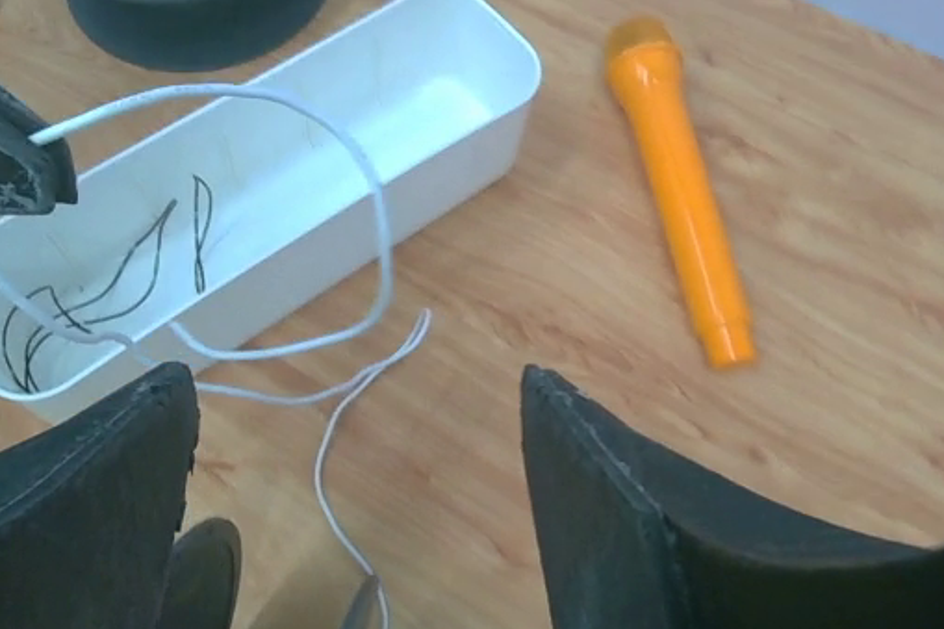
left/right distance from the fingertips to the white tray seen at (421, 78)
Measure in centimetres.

Looks like 2.6 centimetres to the right.

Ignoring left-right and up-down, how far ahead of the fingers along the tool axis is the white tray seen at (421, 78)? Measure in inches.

Looks like 14.4 inches.

